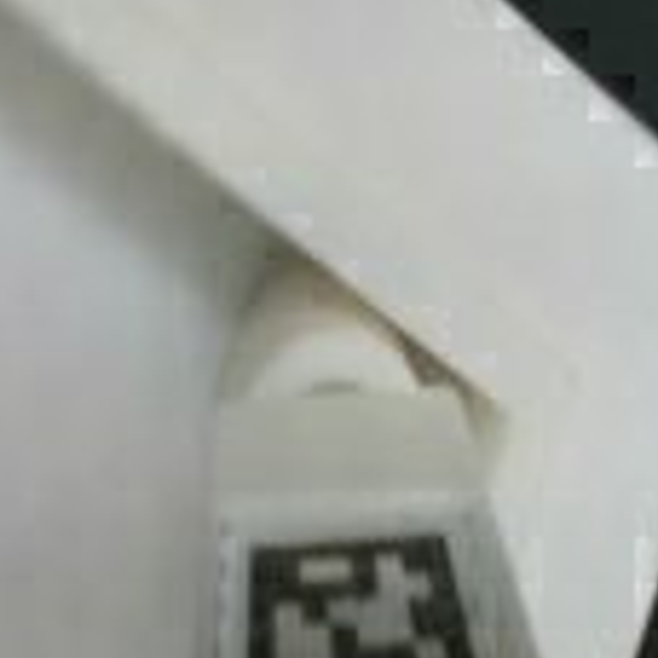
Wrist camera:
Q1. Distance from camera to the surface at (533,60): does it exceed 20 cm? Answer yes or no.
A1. no

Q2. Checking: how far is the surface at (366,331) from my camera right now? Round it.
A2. 13 cm

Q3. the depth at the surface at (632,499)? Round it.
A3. 13 cm

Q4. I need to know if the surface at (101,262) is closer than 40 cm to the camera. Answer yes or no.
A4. yes

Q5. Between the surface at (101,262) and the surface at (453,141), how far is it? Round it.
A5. 6 cm

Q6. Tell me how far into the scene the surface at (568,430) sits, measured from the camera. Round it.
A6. 13 cm

